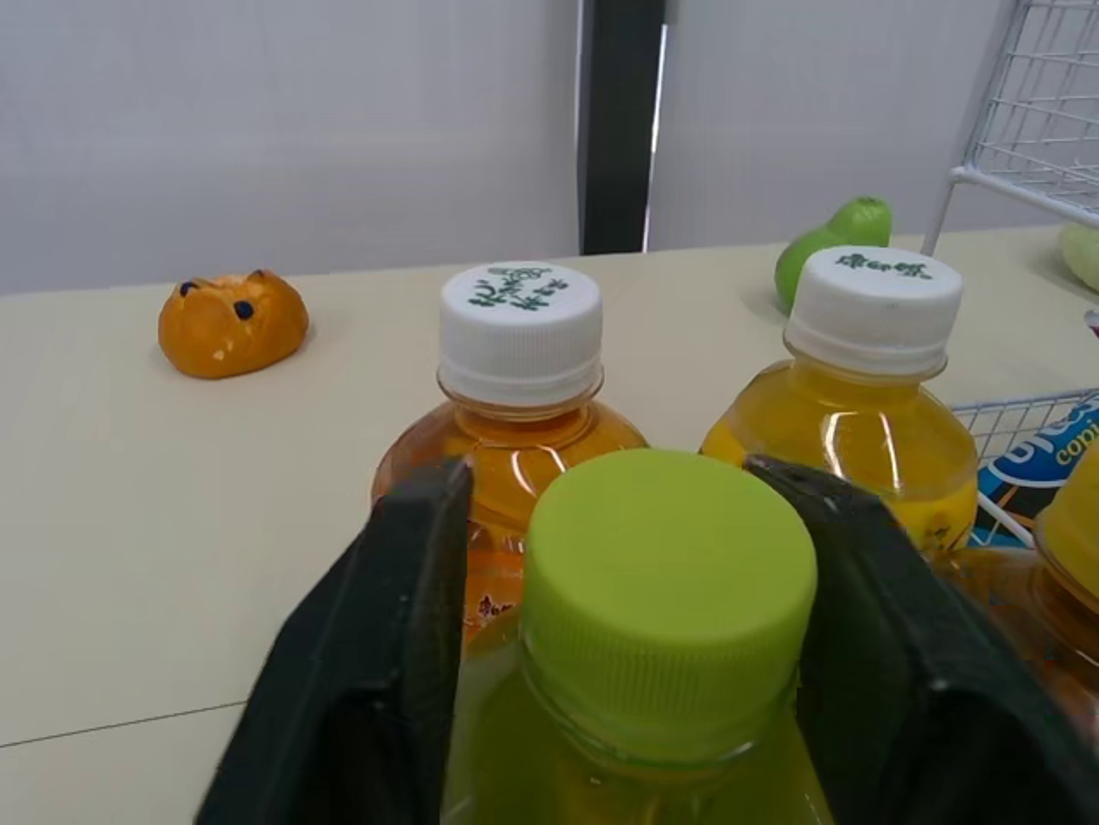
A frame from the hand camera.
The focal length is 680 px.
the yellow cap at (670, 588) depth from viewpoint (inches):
3
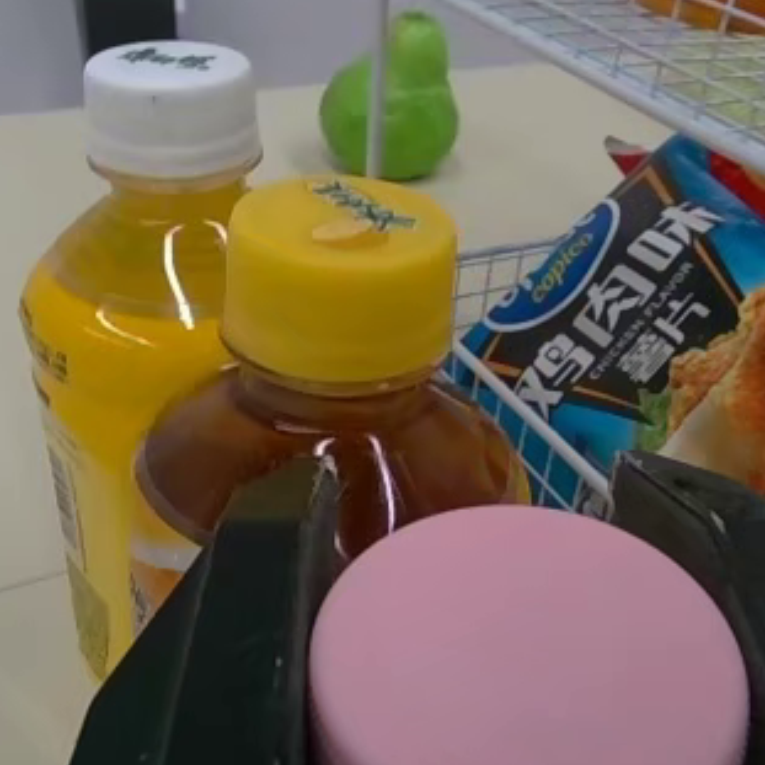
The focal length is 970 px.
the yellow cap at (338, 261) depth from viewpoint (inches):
4
